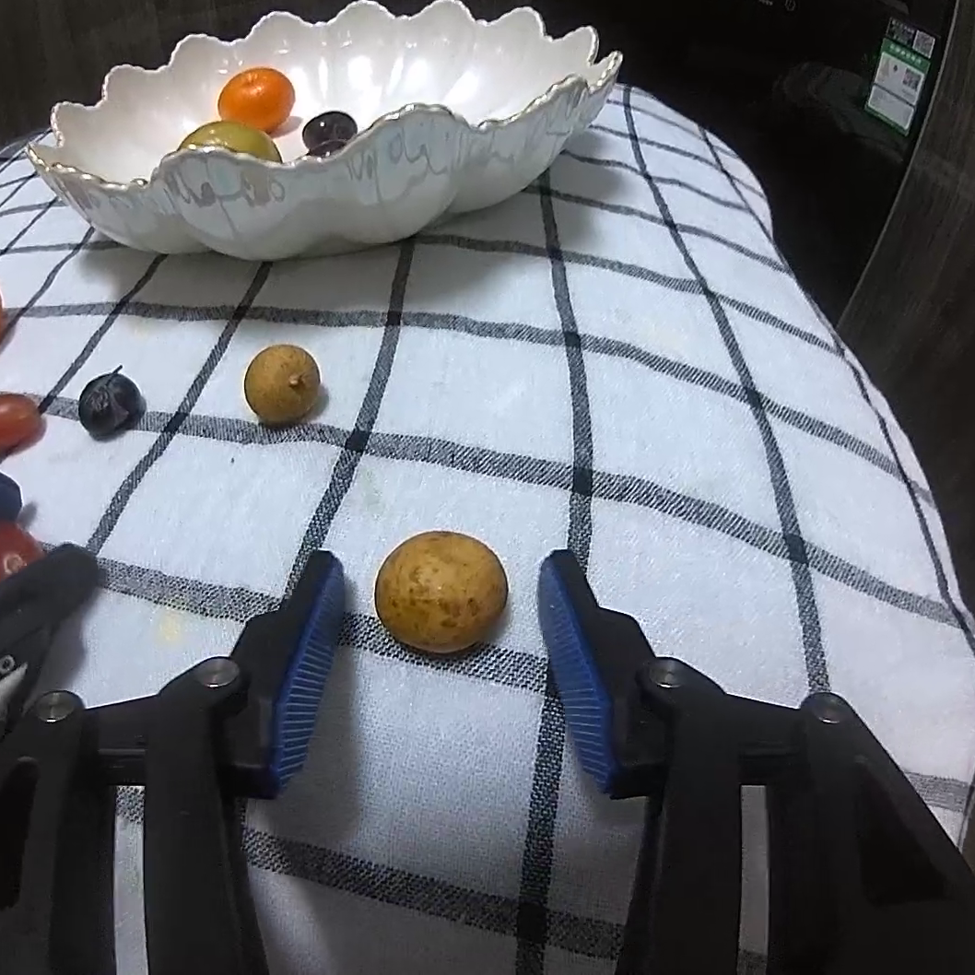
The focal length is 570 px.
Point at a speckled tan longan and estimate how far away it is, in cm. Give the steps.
Pixel: (441, 589)
Endpoints: (373, 593), (509, 593)
Span in the image = 509 − 373 = 136 px
True span ≈ 2.7 cm
Distance = focal length × true span / span in the image = 570 × 2.7 / 136 = 11.3 cm
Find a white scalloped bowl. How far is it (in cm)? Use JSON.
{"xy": [339, 209], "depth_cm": 17.1}
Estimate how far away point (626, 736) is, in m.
0.06
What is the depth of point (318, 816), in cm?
9.1
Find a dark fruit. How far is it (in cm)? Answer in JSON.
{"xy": [327, 130], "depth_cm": 25.5}
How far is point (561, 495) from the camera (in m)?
0.14
